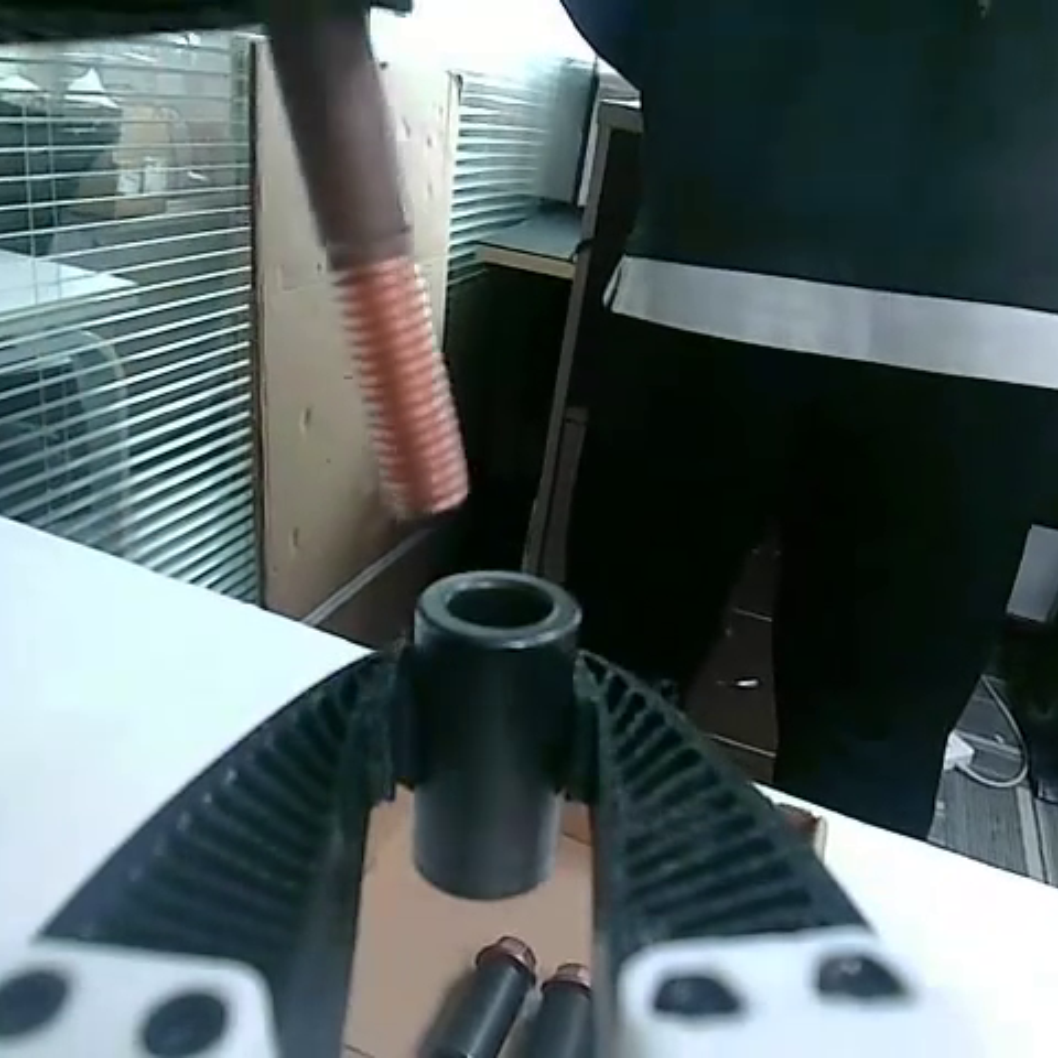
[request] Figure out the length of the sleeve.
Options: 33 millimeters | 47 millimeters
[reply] 47 millimeters
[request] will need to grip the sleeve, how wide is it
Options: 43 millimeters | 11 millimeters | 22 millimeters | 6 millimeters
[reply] 22 millimeters
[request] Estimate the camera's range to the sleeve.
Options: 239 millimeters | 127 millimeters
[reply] 127 millimeters
